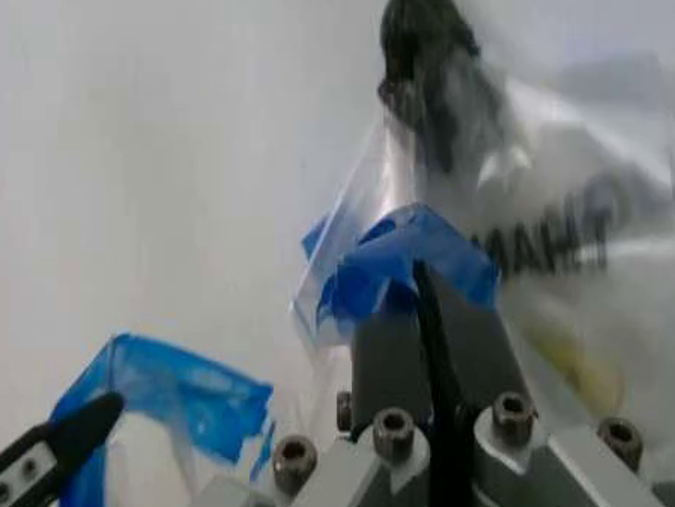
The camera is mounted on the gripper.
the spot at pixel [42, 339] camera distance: 0.611 metres
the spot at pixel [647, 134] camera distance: 0.287 metres
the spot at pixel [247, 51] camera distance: 0.448 metres
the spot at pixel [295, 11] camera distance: 0.426 metres
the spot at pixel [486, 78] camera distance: 0.342 metres
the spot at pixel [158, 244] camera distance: 0.522 metres
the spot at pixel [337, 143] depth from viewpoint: 0.432 metres
